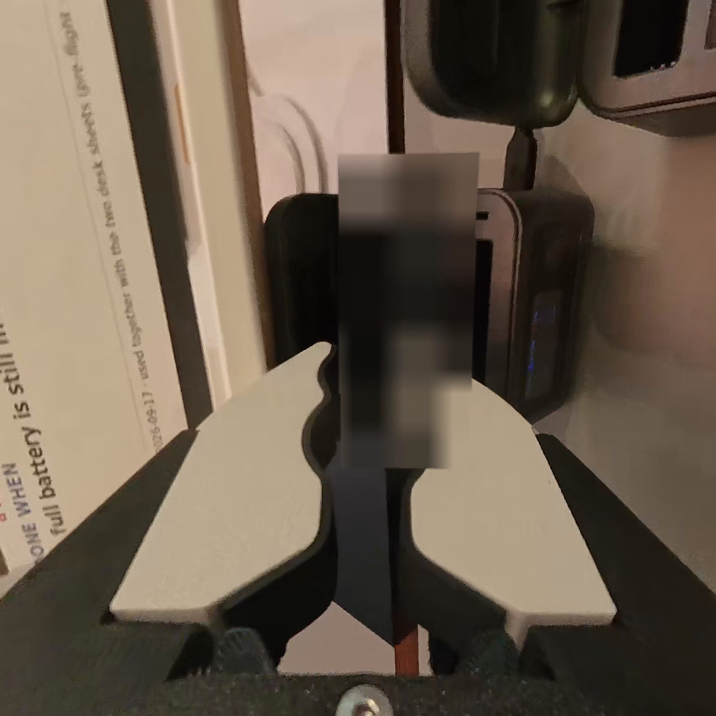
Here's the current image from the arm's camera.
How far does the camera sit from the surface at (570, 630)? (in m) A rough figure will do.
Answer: 0.06 metres
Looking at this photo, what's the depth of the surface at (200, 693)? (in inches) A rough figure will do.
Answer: 2 inches
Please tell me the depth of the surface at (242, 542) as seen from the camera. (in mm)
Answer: 71 millimetres
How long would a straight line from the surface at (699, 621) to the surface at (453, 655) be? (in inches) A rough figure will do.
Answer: 8 inches
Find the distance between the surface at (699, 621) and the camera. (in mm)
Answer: 59 millimetres
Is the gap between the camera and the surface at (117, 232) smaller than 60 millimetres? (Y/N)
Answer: N
